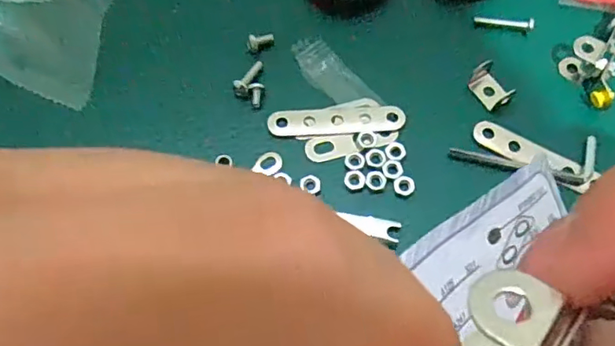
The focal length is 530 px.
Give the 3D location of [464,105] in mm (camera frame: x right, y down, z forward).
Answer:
(58, -25, 198)

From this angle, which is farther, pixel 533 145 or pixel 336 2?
pixel 336 2

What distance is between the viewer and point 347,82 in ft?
0.659

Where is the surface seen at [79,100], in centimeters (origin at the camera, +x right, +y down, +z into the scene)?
(-8.4, -2.7, 19.7)

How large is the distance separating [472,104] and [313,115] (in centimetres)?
5.9

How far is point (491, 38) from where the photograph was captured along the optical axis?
0.686 ft

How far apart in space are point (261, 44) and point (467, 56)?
0.262 feet

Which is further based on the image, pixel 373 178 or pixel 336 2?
pixel 336 2

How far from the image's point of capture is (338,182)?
18.5 cm

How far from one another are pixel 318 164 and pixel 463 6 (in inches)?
3.55

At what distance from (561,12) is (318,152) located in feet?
0.378

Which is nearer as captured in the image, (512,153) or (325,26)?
(512,153)

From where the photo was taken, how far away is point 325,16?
0.212 meters

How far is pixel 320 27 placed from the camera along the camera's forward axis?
0.690ft

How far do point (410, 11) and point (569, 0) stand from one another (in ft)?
0.210

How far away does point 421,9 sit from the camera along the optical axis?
0.214m

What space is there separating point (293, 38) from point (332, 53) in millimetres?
16

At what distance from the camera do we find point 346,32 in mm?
211

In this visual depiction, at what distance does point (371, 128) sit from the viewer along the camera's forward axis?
0.192 m

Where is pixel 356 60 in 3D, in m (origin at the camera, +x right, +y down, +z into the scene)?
(0.019, -0.043, 0.205)

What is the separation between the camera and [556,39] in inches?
8.29
